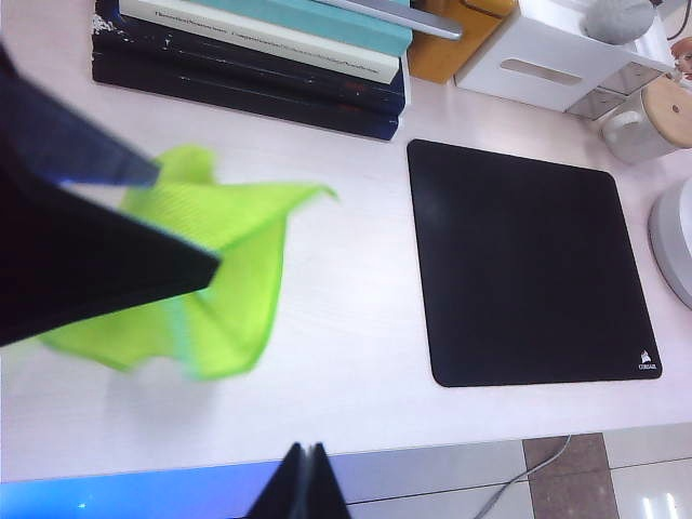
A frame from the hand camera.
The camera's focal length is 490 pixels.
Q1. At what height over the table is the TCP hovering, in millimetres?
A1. The drop is 316 millimeters.

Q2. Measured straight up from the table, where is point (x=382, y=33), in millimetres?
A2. It's 91 millimeters up.

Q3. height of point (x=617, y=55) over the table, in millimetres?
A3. Its height is 113 millimeters.

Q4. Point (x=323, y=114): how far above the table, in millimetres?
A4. It's 18 millimeters up.

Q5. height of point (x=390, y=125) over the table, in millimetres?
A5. It's 21 millimeters up.

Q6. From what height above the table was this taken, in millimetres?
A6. The camera is at 414 millimeters.

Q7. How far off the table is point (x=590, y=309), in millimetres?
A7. It's 0 millimeters up.

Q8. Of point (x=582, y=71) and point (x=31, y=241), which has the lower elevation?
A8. It's point (x=582, y=71).

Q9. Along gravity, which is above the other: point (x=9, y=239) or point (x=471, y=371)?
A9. It's point (x=9, y=239).

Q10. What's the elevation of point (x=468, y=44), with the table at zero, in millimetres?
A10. Its height is 69 millimeters.

